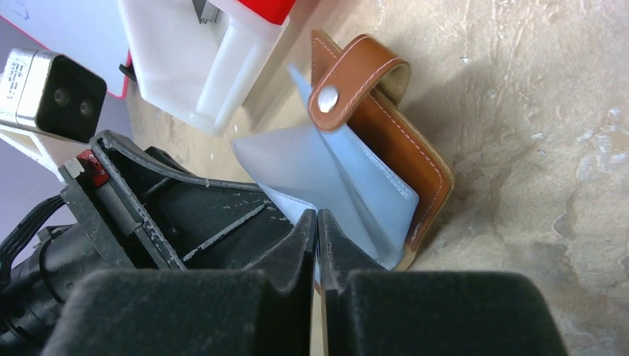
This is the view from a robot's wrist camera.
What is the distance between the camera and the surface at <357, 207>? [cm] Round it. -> 15 cm.
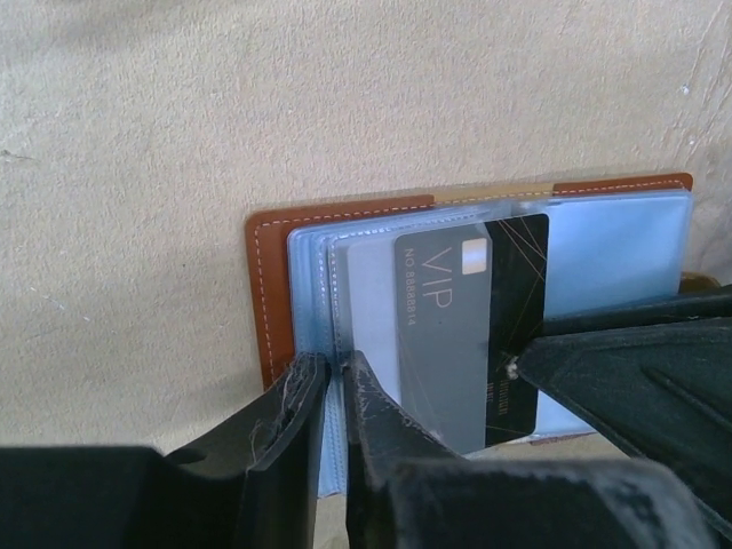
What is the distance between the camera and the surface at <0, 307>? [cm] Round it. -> 13 cm.
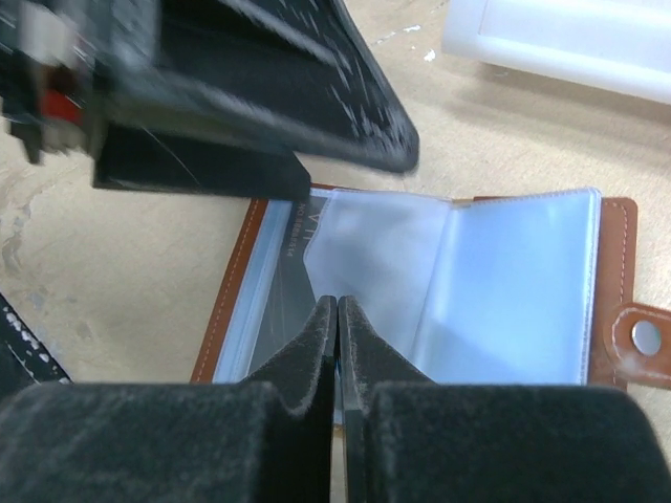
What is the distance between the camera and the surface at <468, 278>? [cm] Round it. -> 17 cm.
